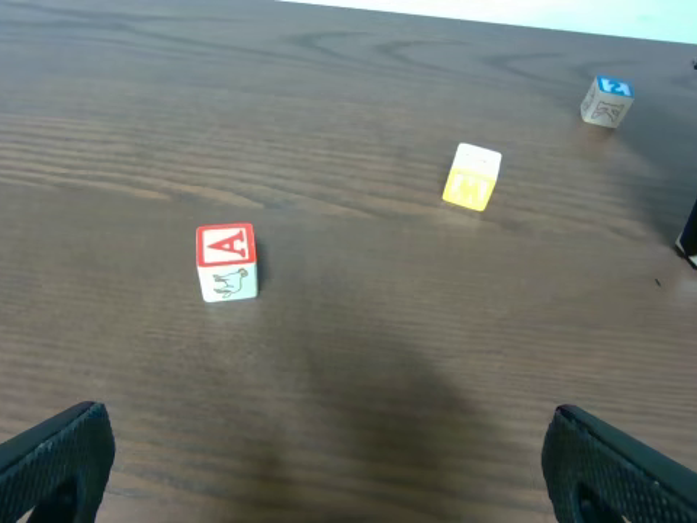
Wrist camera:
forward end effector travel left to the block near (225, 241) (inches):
6.2
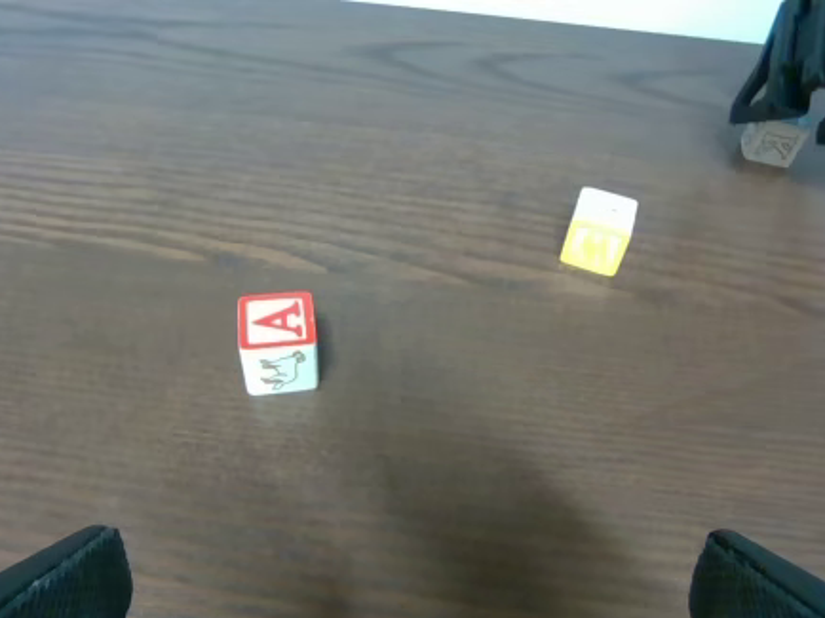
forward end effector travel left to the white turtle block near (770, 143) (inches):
13.8
